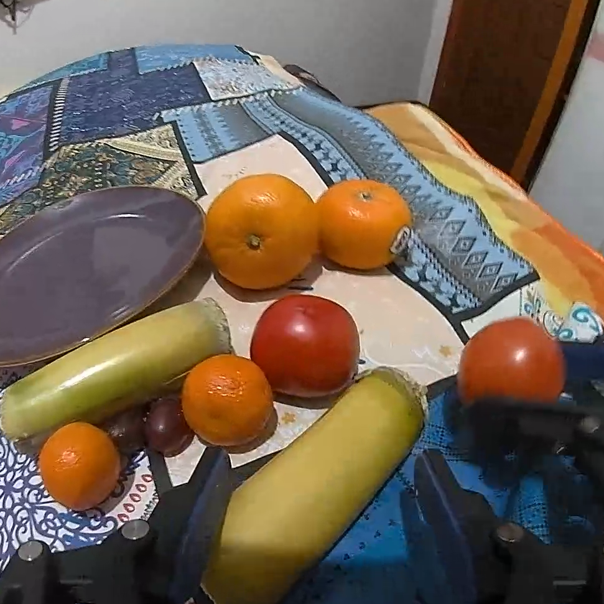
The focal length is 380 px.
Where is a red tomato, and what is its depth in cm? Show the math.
Location: (305, 341)
Opposite edges: (250, 346), (359, 346)
Size in the image = 359 - 250 = 109 px
Physical size: about 4.7 cm
Distance = focal length * physical size / size in the image = 380 * 4.7 / 109 = 16.4 cm
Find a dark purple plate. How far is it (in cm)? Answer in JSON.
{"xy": [97, 256], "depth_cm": 21.6}
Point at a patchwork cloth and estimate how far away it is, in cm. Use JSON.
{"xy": [56, 139], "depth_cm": 30.9}
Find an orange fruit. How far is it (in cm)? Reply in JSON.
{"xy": [260, 237], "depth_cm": 19.0}
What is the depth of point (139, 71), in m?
0.400
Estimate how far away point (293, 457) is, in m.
0.125
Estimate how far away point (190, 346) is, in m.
0.155
